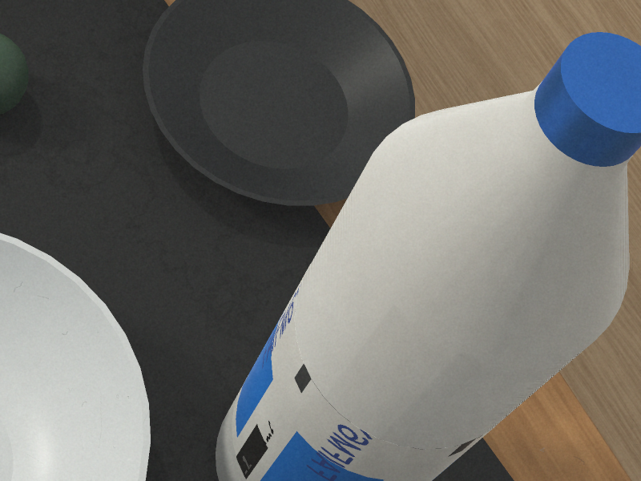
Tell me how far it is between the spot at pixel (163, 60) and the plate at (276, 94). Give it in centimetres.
About 6.4 centimeters

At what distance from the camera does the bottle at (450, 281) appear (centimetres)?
About 32.9 centimeters

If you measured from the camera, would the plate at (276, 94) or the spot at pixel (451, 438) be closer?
The spot at pixel (451, 438)

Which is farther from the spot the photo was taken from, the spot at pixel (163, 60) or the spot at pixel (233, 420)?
The spot at pixel (163, 60)

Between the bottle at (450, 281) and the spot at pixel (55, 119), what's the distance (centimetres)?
About 33.6 centimeters

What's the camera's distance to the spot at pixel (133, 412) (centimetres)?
About 49.8 centimeters

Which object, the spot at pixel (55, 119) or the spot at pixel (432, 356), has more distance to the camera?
The spot at pixel (55, 119)

